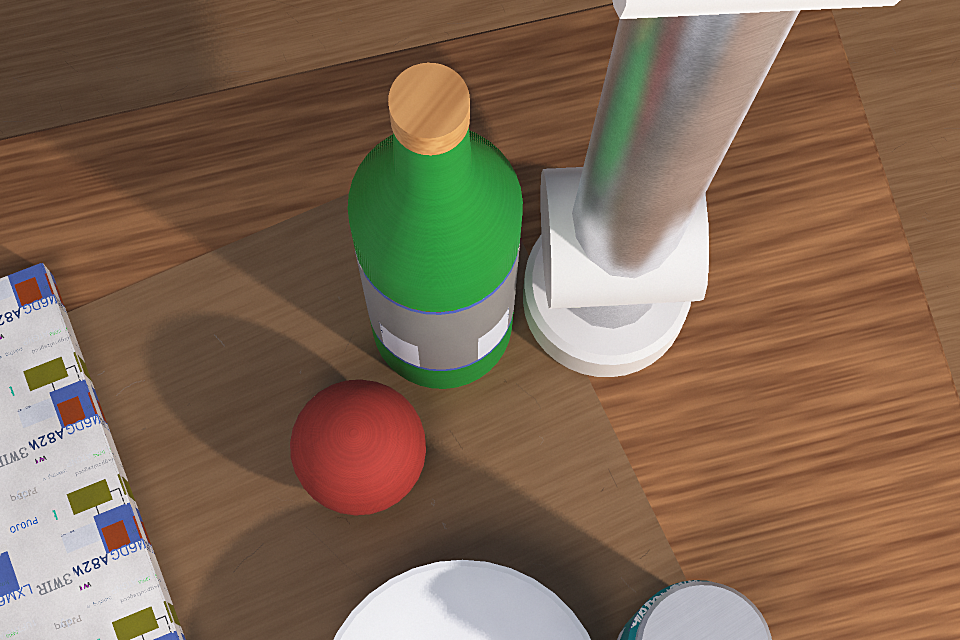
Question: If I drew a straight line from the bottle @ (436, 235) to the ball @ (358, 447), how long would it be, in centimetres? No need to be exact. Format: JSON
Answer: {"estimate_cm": 17}

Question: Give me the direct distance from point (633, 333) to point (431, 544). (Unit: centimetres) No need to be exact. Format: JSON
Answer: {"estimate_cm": 15}

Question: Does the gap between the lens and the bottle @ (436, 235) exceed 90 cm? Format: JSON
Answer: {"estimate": false}

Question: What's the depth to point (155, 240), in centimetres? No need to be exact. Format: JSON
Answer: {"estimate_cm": 92}

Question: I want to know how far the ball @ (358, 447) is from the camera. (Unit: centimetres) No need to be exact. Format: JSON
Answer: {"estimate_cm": 82}

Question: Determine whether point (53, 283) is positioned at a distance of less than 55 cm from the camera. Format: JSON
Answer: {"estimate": false}

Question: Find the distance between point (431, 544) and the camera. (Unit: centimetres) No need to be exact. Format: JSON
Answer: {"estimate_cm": 87}

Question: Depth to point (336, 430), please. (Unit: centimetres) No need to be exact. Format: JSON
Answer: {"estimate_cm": 82}

